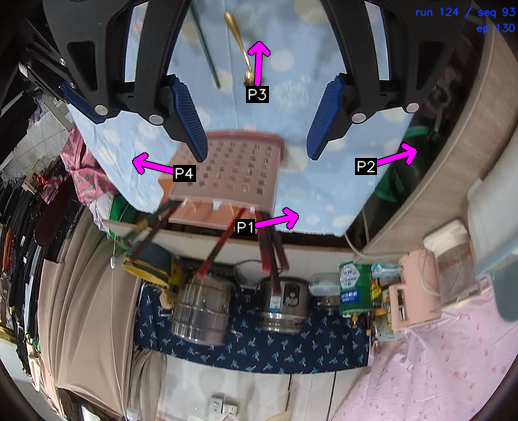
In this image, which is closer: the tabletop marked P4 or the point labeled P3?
point labeled P3

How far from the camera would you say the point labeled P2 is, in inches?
17.3

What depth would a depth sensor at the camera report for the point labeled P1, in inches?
19.3

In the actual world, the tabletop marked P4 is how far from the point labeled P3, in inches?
14.7

